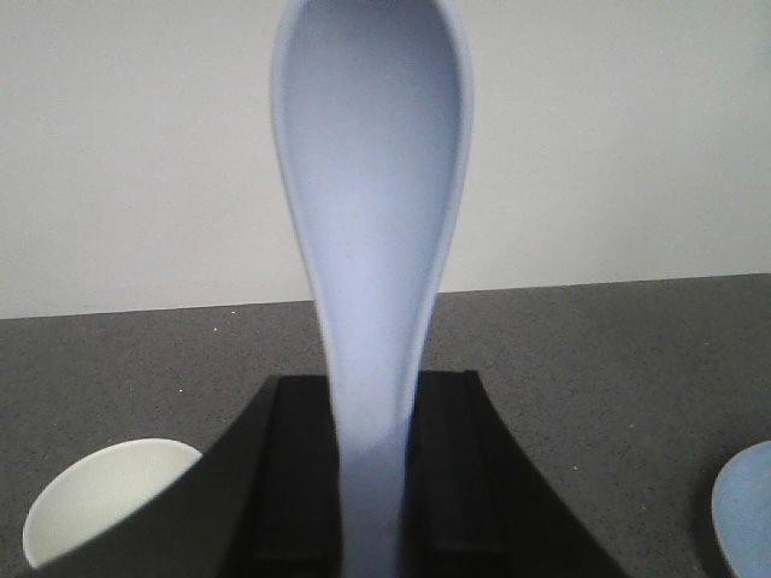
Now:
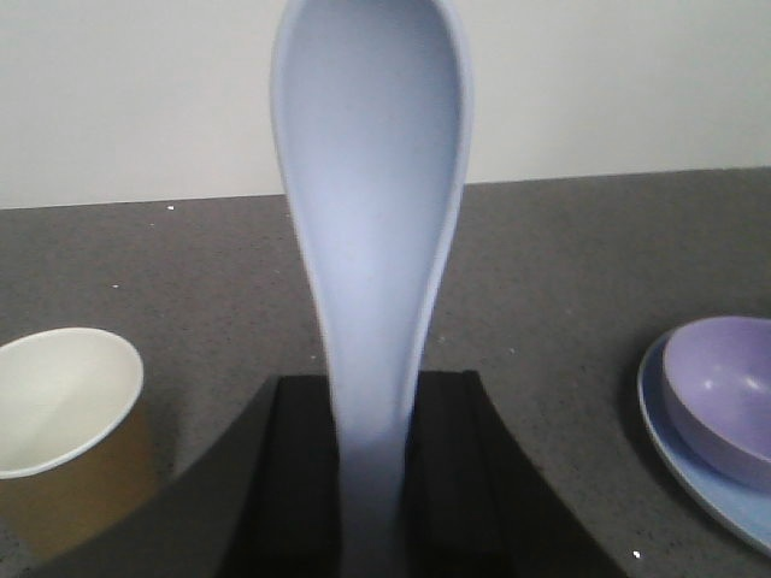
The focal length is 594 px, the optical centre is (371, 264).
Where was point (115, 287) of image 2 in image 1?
[180, 391]
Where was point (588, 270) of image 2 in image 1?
[649, 381]
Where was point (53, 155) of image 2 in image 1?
[129, 264]
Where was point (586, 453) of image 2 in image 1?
out of view
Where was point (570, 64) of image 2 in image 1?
[618, 176]
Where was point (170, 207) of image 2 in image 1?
[232, 312]
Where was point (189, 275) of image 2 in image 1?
[250, 380]
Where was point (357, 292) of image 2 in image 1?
moved
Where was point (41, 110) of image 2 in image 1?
[122, 223]
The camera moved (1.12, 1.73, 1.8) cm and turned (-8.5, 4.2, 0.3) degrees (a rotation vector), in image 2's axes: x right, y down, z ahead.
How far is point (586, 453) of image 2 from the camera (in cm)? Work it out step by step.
Match in image 1: out of view, so can't triangulate
Depth by eye ~ 40.6 cm
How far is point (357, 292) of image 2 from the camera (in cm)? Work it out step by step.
Match in image 1: it moved, so can't triangulate
Depth by eye ~ 10.4 cm
